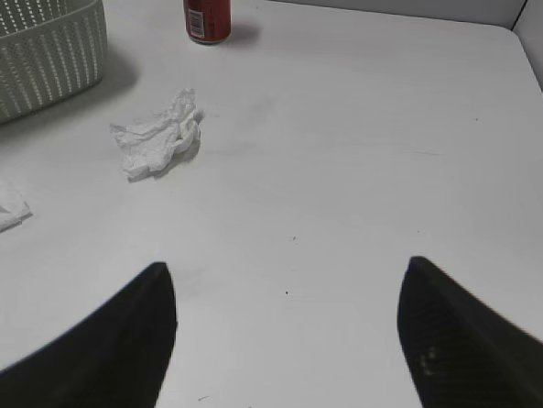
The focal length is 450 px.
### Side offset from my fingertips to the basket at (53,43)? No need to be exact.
22 cm left.

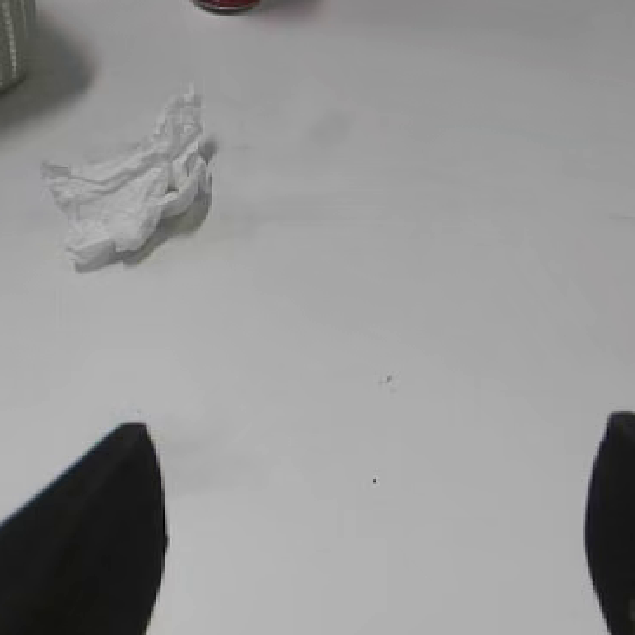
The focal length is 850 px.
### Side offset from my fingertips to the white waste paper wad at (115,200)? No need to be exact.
13 cm left.

